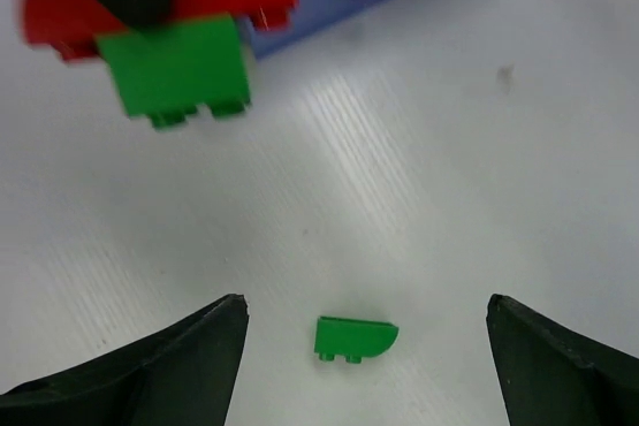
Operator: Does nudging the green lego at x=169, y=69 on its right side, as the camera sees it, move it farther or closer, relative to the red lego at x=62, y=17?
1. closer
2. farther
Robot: 1
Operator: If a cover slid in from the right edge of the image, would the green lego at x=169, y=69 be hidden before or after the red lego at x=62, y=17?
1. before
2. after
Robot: 1
